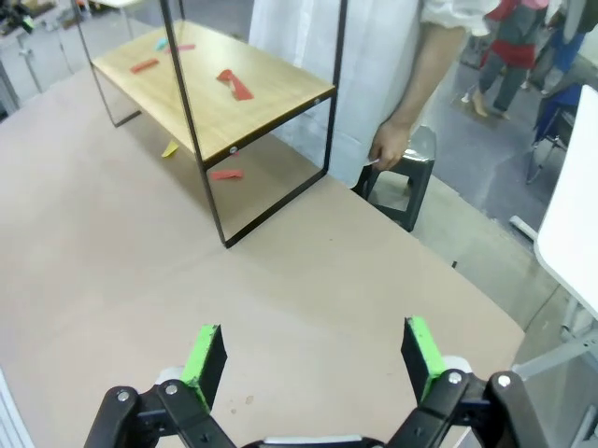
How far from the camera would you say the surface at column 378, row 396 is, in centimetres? 35.0 cm
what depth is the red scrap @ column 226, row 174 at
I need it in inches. 20.9 in
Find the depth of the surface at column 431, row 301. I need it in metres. 0.418 m
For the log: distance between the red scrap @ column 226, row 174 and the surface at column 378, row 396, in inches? 15.6 in
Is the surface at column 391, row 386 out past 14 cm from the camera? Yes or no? Yes
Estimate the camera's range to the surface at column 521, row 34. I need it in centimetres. 151.6 cm
